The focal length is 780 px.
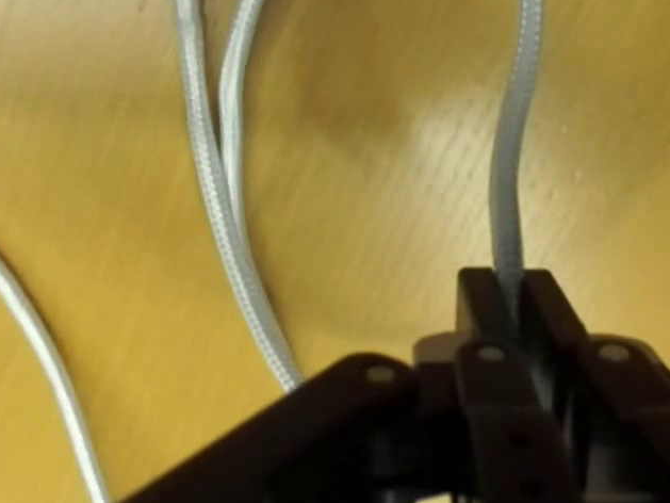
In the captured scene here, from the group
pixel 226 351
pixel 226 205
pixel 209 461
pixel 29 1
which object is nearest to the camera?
pixel 209 461

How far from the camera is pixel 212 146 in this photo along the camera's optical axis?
8.83 inches

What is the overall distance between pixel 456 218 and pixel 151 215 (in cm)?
9.3

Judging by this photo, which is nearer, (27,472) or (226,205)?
(226,205)

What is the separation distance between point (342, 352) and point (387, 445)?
14.3cm

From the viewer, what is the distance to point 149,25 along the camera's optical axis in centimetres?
21.0

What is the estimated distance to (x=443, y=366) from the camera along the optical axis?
5.24 inches

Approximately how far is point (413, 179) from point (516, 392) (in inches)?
5.04

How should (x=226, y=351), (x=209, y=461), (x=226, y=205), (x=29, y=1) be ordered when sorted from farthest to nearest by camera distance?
(x=226, y=351)
(x=226, y=205)
(x=29, y=1)
(x=209, y=461)

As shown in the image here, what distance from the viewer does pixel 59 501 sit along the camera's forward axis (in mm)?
280

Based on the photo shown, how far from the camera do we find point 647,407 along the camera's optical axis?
10.6 centimetres

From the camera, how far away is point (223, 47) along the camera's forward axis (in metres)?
0.215

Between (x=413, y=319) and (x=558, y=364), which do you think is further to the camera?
(x=413, y=319)

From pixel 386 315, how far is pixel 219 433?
71 mm

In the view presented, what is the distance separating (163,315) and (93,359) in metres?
0.028

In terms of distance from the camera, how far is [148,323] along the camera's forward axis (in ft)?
0.825

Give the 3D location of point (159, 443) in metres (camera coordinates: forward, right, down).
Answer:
(0.273, -0.060, 0.065)

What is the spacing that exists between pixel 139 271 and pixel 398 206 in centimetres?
8.2

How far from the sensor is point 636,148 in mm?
236

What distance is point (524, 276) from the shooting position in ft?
0.539

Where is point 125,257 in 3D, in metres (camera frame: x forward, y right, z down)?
(0.241, -0.064, 0.002)

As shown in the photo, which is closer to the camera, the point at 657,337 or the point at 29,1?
the point at 29,1

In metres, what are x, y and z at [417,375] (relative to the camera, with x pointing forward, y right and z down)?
(0.128, 0.013, 0.020)
